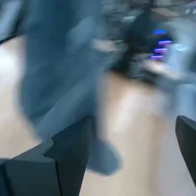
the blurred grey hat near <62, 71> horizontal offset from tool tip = 5 centimetres left
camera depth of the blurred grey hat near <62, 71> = 12 centimetres
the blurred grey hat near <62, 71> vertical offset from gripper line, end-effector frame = 3 centimetres up
